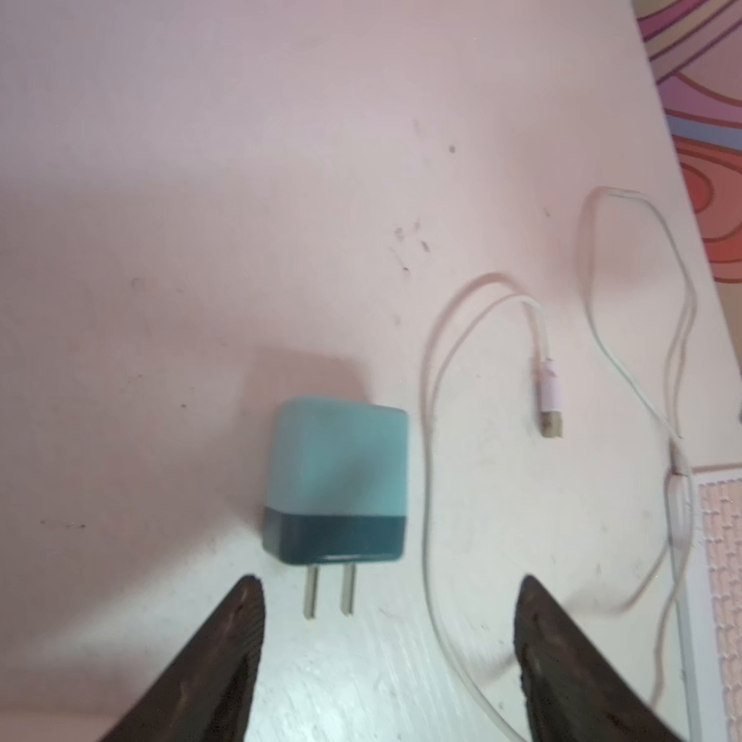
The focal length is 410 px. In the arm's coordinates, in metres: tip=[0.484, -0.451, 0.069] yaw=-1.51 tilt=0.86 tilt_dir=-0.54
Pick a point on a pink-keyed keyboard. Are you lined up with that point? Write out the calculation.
Pink-keyed keyboard: at (740, 590)
Going straight down, the gripper lands at: (332, 572)
Gap right in the picture ≈ 0.322 m
Gap up in the picture ≈ -0.055 m
Picture right, in the arm's axes = (cos(yaw), sin(yaw)) = (cos(-1.51), sin(-1.51)) = (0.061, -0.998)
Picture up, in the arm's axes = (-sin(yaw), cos(yaw)) = (0.998, 0.061)
Move = gap right × picture right + gap up × picture up = 0.322 × (0.061, -0.998) + (-0.055) × (0.998, 0.061) = (-0.035, -0.325) m
Goal = tip + move = (0.484, -0.451) + (-0.035, -0.325) = (0.449, -0.776) m
Distance to move = √((-0.035)² + (-0.325)²) = 0.327 m
Lined up (within 0.02 m)? 0.327 ≥ 0.02, so no
